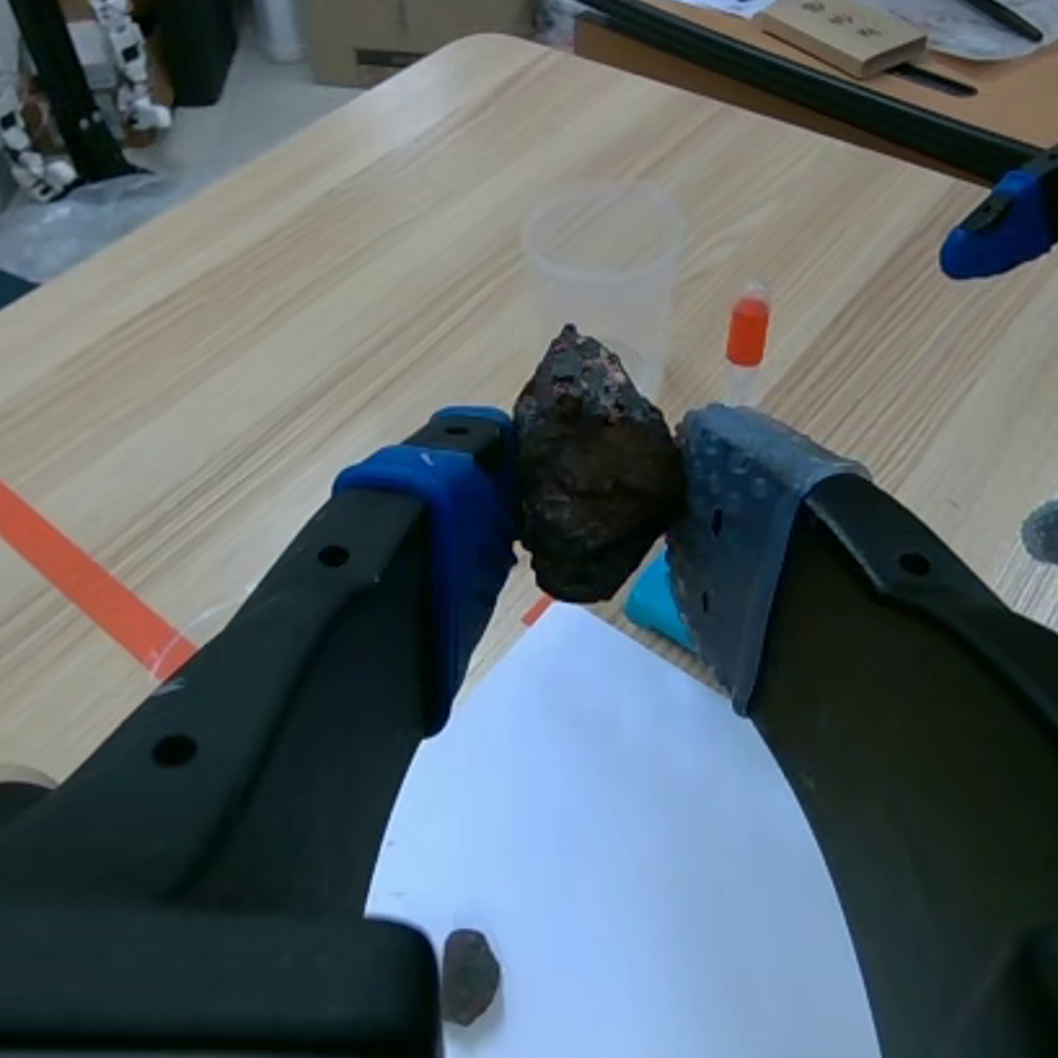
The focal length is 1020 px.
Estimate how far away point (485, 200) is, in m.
0.647
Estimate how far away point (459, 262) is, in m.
0.605
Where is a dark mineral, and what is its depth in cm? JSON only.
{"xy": [601, 469], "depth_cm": 13.8}
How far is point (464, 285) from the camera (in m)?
0.589
